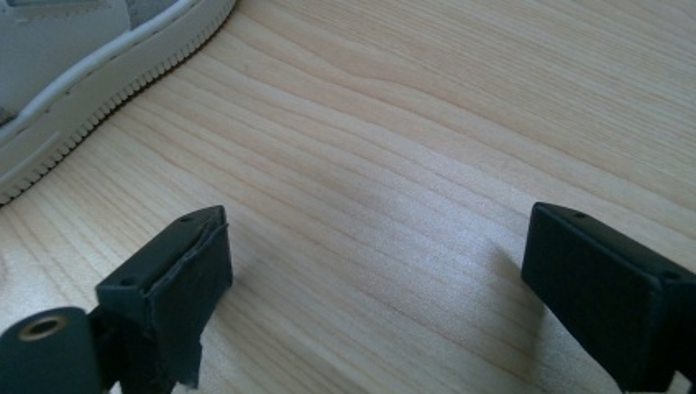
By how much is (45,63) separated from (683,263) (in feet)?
0.633

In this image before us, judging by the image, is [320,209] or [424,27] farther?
[424,27]

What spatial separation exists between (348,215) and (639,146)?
0.105m

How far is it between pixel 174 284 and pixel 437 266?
0.228 feet

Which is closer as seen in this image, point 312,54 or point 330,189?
point 330,189

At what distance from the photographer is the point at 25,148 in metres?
0.107

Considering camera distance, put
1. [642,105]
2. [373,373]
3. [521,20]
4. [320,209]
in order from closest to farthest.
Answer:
1. [373,373]
2. [320,209]
3. [642,105]
4. [521,20]

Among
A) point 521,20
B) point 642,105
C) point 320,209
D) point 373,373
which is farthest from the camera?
point 521,20

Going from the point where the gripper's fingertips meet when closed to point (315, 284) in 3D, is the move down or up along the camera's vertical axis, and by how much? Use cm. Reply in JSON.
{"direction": "down", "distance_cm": 1.8}

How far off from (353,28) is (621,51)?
11.0 centimetres

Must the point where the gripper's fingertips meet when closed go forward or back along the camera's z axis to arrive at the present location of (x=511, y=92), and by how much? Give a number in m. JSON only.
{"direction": "forward", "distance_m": 0.022}

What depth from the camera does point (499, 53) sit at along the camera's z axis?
0.474 ft

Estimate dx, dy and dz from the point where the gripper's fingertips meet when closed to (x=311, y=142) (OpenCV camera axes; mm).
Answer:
(-21, -25, 11)

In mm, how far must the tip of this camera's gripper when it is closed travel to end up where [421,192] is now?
17

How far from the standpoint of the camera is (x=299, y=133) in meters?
0.125

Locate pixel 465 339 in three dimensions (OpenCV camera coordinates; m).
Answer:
(0.031, 0.037, 0.094)

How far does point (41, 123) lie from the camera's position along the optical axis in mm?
107

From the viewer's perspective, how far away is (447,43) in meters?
0.147

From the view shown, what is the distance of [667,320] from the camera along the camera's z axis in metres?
0.055

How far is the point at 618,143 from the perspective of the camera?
12.4cm

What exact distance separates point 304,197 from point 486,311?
0.062 m

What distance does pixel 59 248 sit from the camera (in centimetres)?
10.4

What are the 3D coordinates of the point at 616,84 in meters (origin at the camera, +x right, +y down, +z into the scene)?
(0.104, -0.043, 0.137)

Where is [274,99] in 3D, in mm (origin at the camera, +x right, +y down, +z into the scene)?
(-27, -36, 132)

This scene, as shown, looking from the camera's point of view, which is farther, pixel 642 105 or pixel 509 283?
pixel 642 105

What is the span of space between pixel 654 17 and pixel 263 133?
0.573 feet

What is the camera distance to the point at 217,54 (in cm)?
14.3
